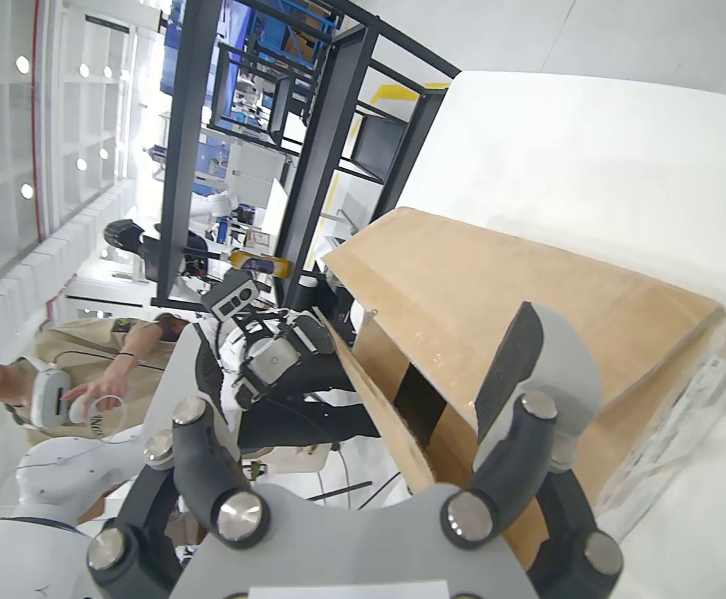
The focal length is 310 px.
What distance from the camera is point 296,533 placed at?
2.18 inches

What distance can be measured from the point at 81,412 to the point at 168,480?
95.3 cm

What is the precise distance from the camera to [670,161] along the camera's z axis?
0.847ft

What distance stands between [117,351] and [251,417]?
41.0 cm

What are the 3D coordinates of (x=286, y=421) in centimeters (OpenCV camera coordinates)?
(-24.7, 39.4, 98.2)

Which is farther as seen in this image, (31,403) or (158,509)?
(31,403)

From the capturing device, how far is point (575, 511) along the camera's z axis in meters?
0.069

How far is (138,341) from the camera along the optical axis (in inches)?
33.66

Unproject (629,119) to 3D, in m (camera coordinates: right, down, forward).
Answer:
(0.277, -0.186, 0.293)

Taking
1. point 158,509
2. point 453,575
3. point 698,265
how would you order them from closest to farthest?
1. point 453,575
2. point 158,509
3. point 698,265

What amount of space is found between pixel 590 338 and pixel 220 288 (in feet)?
1.234

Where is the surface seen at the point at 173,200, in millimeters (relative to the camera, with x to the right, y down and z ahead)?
(-432, -216, 687)

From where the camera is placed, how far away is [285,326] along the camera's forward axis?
394 millimetres

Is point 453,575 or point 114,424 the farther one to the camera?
point 114,424

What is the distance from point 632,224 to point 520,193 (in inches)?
5.98

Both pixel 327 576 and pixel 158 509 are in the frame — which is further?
pixel 158 509

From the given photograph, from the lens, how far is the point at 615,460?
0.457ft

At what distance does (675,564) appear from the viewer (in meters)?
0.220

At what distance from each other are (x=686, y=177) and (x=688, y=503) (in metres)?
0.274

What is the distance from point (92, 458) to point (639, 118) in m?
0.903

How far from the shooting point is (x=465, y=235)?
0.849 feet

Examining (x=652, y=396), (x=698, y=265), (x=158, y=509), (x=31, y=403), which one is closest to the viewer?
(x=158, y=509)

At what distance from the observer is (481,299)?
20.4 centimetres
